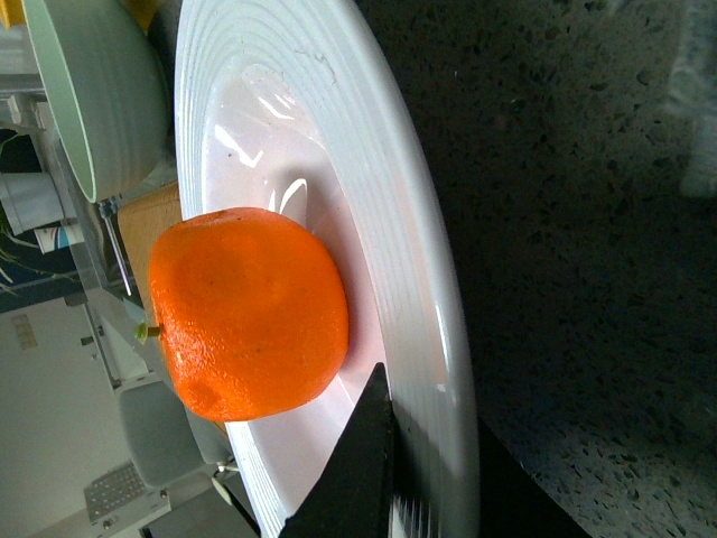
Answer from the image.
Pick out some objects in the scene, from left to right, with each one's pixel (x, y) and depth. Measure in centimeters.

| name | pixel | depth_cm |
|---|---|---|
| light green bowl | [102, 77] | 24.0 |
| wooden cutting board | [141, 221] | 36.2 |
| orange fruit | [250, 306] | 13.0 |

